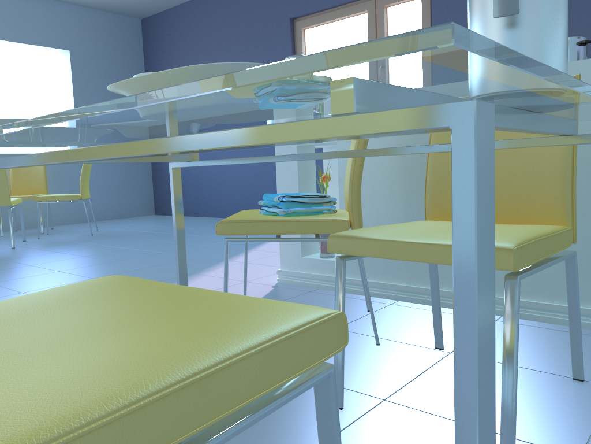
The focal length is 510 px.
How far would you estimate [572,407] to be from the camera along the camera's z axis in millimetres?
1069

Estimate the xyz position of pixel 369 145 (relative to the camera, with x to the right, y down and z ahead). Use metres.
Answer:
(0.29, -0.30, 1.99)

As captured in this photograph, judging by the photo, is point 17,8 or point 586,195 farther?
point 17,8

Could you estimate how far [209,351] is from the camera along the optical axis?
396 mm

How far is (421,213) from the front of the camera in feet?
6.16

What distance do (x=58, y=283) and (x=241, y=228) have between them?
5.07ft

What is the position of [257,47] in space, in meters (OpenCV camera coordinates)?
(-0.40, -1.80, 5.28)

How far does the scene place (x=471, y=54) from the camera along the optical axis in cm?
29

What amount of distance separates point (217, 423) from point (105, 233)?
4699 millimetres

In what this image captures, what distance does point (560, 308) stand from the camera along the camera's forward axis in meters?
1.59

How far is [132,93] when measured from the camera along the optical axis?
21.0 inches

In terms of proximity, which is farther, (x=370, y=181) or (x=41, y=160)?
(x=370, y=181)

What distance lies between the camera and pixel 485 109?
1.01 ft

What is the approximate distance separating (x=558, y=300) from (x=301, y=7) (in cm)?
405

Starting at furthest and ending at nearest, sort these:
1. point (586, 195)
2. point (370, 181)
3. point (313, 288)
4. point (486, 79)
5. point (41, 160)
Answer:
point (313, 288)
point (370, 181)
point (586, 195)
point (41, 160)
point (486, 79)

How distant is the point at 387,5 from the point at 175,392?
4519 millimetres

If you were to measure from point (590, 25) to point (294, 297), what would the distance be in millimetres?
2813

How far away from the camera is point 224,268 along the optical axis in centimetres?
148

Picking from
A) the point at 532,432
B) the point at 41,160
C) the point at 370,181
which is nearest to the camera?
the point at 41,160

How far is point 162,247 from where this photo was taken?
3.72 meters

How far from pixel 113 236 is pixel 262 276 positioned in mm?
2444

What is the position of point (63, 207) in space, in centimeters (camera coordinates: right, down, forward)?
(-265, -16, 585)

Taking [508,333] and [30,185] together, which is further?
[30,185]
